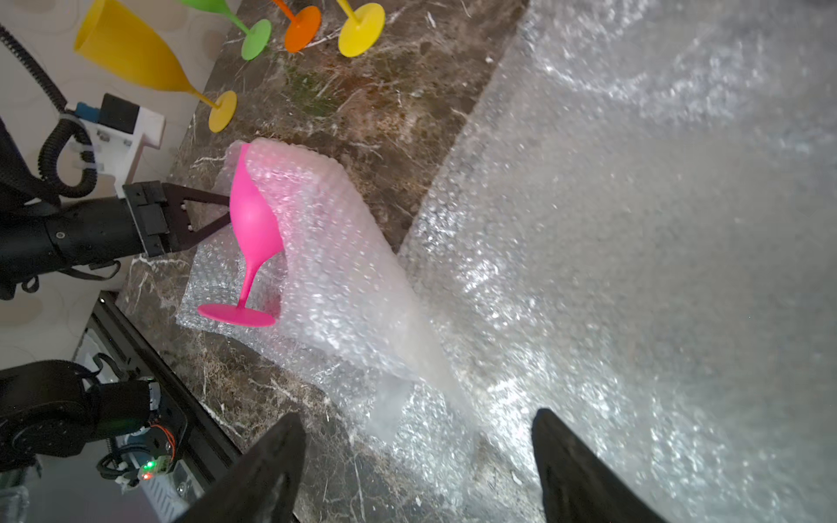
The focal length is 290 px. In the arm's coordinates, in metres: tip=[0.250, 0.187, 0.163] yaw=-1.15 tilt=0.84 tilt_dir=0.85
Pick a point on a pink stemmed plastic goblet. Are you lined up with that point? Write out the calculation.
Pink stemmed plastic goblet: at (260, 244)
Going straight down, the gripper lands at: (499, 385)
Offset right in the image ≈ -0.219 m
Offset up in the image ≈ 0.116 m
Image right, in the arm's axes = (cos(yaw), sin(yaw)) = (cos(-1.15), sin(-1.15)) = (0.408, -0.913)
Image up, in the arm's axes = (-sin(yaw), cos(yaw)) = (0.913, 0.408)
Move = offset right · image right + offset up · image up = -0.219 · (0.408, -0.913) + 0.116 · (0.913, 0.408) = (0.017, 0.247) m
Target = tip + move = (0.250, 0.187) + (0.017, 0.247) = (0.267, 0.434) m
Length of the move = √(0.017² + 0.247²) = 0.248 m
Lined up (within 0.02 m)? 0.248 ≥ 0.02, so no
